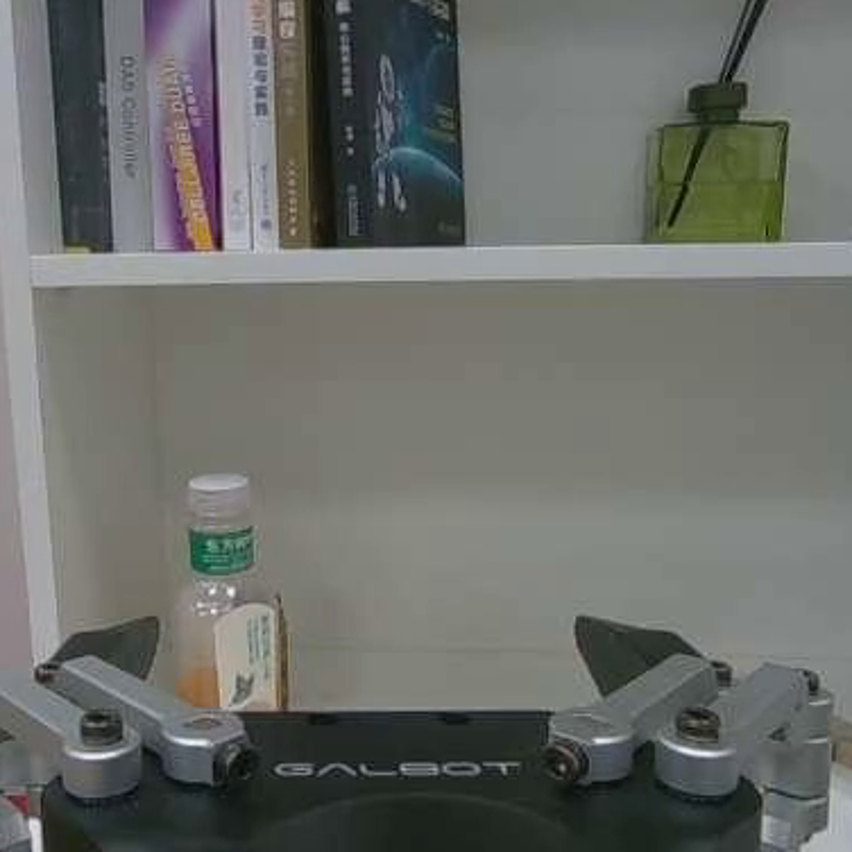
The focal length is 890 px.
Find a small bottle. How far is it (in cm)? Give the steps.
Location: (719, 166)
Edges: (651, 162), (785, 162)
Size in the image = 785 - 651 = 134 px
Physical size ~ 9.4 cm
Distance from the camera = focal length * physical size / size in the image = 890 * 9.4 / 134 = 62.4 cm
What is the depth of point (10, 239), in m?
0.499
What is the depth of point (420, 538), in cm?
76.6
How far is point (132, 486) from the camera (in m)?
0.700
